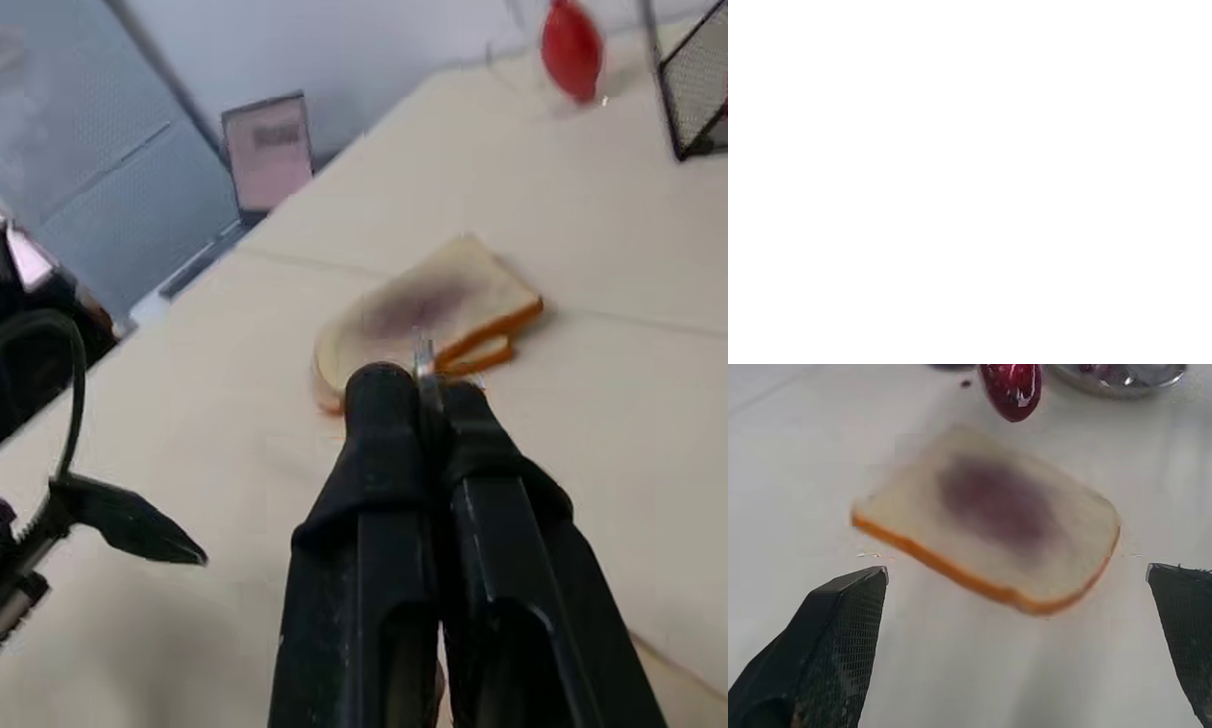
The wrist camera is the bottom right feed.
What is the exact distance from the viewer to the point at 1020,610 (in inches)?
7.62

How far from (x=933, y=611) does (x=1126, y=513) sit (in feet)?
0.459

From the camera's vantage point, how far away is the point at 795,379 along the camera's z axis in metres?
0.310

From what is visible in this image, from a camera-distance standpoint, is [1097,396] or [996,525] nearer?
[996,525]

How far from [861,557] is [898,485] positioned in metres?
0.054

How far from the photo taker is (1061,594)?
19.8cm

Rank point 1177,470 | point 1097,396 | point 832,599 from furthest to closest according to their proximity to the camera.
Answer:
point 1097,396, point 1177,470, point 832,599

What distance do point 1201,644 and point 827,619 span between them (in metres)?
0.074

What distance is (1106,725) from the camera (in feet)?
0.528

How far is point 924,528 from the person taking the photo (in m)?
0.217

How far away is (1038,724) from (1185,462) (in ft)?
0.750

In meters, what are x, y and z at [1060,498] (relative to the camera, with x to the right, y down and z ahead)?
(0.056, -0.029, 0.238)

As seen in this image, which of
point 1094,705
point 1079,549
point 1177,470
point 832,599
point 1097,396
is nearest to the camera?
point 832,599

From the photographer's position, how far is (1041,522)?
0.225 m

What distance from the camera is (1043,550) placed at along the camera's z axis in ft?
0.704

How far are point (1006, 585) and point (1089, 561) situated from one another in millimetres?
53

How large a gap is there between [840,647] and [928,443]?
0.707ft

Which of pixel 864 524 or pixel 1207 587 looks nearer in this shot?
pixel 1207 587

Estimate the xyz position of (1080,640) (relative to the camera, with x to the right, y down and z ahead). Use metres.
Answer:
(0.054, 0.046, 0.186)

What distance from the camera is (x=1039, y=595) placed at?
7.71 inches

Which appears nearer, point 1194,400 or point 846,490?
point 846,490

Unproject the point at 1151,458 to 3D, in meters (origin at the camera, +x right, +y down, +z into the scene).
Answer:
(0.137, -0.066, 0.282)

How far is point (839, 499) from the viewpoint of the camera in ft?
0.754
